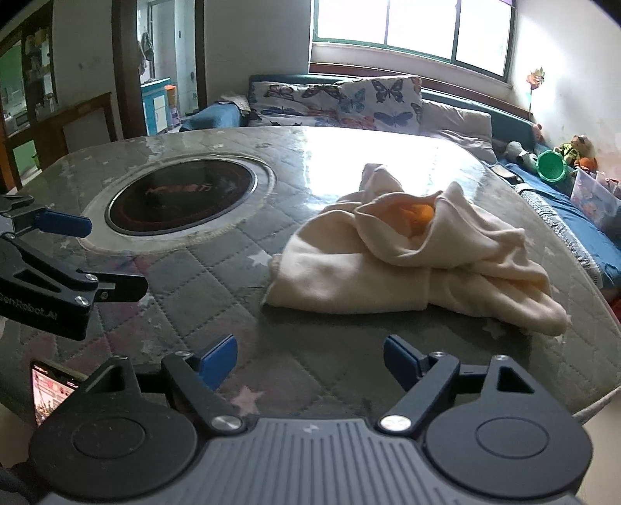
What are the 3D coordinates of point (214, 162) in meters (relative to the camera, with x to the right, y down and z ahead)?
(-0.169, -0.192, 0.472)

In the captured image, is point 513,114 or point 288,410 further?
point 513,114

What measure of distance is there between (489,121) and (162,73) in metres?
4.195

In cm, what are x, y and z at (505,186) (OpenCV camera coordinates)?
(40.3, -17.1, 47.5)

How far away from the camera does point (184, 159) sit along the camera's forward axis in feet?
1.617

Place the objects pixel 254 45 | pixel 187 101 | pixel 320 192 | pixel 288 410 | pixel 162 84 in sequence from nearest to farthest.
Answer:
pixel 288 410 → pixel 320 192 → pixel 254 45 → pixel 162 84 → pixel 187 101

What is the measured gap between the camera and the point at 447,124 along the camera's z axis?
5.496 feet

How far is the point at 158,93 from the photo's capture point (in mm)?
2575

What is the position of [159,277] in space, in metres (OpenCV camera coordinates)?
(-0.145, 0.007, 0.253)

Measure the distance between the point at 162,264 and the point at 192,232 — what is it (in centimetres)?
5.9

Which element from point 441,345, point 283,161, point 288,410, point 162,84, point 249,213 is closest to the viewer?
point 288,410

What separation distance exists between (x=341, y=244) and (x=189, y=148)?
44.6cm

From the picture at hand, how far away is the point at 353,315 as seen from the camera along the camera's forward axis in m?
0.230

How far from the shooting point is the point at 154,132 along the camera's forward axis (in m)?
2.711

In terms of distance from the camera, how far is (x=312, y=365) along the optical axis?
19.5cm

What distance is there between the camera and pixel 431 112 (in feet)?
5.473

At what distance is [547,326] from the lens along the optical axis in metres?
0.176

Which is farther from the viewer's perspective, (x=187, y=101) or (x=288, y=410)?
(x=187, y=101)

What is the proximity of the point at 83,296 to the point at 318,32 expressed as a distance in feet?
9.742

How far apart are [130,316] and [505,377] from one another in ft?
0.860

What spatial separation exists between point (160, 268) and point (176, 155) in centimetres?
35.1

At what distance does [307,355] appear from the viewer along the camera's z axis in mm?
201

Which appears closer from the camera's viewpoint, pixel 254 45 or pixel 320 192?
pixel 320 192
